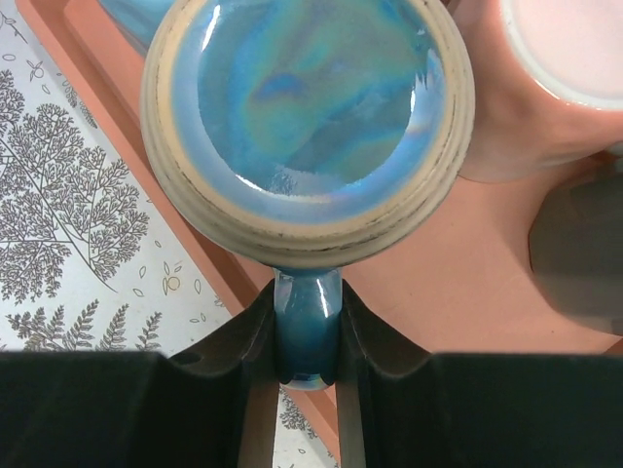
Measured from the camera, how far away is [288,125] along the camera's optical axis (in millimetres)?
92

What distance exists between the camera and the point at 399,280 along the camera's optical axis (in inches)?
7.99

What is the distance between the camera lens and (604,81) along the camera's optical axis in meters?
0.113

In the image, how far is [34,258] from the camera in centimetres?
22.2

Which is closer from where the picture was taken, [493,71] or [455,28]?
[455,28]

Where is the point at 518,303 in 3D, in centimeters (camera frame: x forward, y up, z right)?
(20.1, -3.5, 11.0)

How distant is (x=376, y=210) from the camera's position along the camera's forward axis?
88 millimetres

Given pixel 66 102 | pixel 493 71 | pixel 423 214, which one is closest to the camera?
pixel 423 214

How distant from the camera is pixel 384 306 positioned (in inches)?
7.98

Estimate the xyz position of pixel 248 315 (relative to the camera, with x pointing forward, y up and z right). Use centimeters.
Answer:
(10.4, -2.1, -1.7)

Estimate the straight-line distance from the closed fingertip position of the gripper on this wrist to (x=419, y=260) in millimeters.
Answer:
79

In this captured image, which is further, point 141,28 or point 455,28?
point 141,28

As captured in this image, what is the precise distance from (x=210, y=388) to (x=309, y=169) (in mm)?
55

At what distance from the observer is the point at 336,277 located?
0.106 meters

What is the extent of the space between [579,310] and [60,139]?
0.959 feet

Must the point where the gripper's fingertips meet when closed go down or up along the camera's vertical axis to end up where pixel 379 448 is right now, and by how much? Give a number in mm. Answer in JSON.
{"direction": "down", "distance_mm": 17}

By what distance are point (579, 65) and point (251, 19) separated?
0.318 ft

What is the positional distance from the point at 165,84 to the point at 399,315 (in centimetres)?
15.9

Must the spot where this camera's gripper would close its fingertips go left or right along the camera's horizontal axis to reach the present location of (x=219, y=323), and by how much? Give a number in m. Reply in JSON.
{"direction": "left", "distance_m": 0.052}

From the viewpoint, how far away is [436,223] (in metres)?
0.203

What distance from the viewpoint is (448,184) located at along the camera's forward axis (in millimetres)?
93

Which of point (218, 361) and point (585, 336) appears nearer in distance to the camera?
point (218, 361)

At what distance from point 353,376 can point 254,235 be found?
38mm

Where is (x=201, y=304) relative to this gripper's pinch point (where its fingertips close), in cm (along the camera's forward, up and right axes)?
(7.1, -1.9, -6.2)

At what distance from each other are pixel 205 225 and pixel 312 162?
30 mm

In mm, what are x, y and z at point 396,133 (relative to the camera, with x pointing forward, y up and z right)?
(90, 25, 20)

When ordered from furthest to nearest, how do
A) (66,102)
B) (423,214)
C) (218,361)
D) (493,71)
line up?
(66,102), (493,71), (423,214), (218,361)
